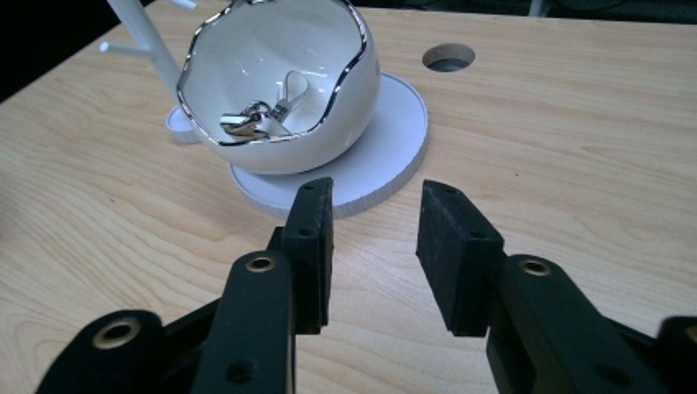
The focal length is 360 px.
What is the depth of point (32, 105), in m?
0.462
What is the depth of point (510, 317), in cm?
6.9
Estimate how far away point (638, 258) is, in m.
0.198
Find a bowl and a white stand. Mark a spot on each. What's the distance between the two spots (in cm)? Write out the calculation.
Bowl: pixel (280, 84), depth: about 28.9 cm
White stand: pixel (152, 50), depth: about 29.0 cm
Difference in the image plane: about 10.9 cm
Depth difference = 29.0 - 28.9 = 0.1 cm
Straight-line distance = sqrt(difference in the image plane^2 + depth difference^2) = sqrt(10.9^2 + 0.1^2) = 10.9 cm
